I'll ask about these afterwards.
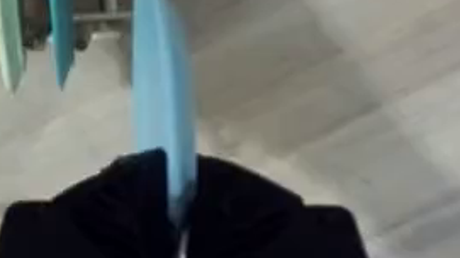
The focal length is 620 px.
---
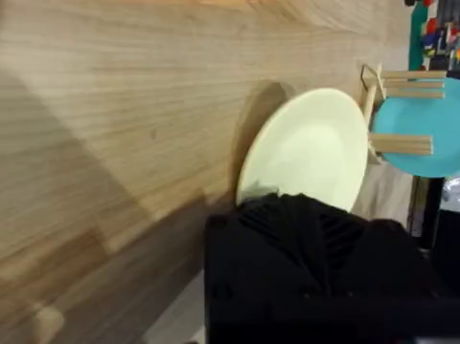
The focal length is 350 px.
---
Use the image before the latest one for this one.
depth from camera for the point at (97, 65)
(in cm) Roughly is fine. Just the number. 39
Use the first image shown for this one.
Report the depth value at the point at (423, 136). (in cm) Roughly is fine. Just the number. 43
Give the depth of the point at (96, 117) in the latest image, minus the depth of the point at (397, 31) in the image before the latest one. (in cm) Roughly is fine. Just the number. -30
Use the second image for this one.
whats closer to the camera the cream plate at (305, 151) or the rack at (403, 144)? cream plate
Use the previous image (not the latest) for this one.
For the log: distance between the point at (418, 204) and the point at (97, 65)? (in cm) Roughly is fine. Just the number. 24
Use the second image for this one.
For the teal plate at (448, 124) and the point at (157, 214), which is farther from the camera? teal plate at (448, 124)
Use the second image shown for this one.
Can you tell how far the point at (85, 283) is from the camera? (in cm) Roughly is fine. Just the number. 11
